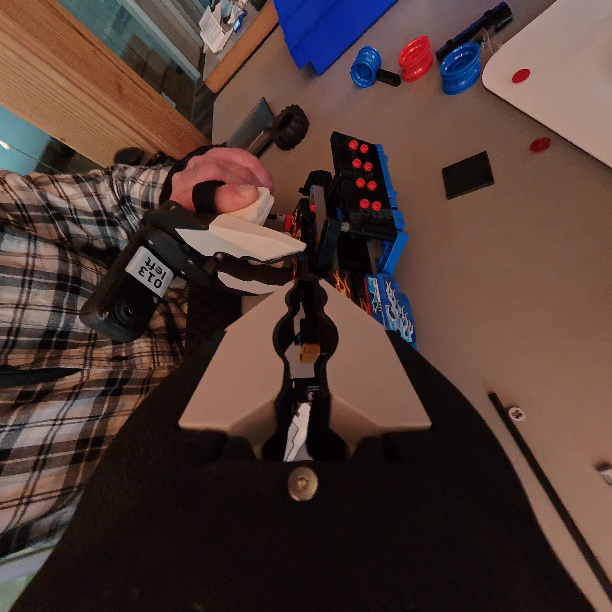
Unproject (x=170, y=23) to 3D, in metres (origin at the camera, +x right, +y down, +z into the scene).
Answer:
(-1.788, -3.734, 3.393)

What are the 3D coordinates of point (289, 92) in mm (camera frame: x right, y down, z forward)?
(-26, -350, 422)

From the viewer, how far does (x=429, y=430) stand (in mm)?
63

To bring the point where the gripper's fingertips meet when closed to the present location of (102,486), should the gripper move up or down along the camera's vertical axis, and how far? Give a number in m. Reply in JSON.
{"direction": "down", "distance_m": 0.052}

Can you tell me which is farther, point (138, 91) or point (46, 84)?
point (138, 91)

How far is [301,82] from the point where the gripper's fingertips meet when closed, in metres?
0.430

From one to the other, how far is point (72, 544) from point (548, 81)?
1.116ft

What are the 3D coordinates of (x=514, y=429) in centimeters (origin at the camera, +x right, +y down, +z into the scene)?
(12.1, 7.1, 14.9)

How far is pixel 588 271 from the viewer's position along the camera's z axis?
152mm

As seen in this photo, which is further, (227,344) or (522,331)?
(522,331)

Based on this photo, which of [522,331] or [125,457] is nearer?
[125,457]

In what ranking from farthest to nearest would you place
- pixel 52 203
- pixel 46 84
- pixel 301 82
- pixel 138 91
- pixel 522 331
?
pixel 138 91
pixel 46 84
pixel 301 82
pixel 52 203
pixel 522 331

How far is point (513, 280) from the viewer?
0.172 meters

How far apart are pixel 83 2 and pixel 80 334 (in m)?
4.699

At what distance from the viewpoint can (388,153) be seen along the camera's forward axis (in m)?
0.267

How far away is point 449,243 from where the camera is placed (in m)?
0.204

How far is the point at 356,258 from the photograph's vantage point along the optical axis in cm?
16.2

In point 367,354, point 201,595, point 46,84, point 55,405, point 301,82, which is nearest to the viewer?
point 201,595

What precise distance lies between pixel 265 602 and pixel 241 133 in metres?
0.539

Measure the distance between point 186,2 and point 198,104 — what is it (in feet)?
6.947

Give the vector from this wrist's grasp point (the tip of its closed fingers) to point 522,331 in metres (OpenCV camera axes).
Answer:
(0.136, 0.031, 0.009)

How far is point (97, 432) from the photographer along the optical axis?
277 millimetres

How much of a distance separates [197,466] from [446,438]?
5.7 centimetres

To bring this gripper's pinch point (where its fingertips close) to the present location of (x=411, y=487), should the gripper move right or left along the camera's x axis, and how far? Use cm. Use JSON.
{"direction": "right", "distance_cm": 2.0}

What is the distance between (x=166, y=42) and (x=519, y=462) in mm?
4885

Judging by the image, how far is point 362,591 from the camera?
1.49 inches

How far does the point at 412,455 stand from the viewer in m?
0.058
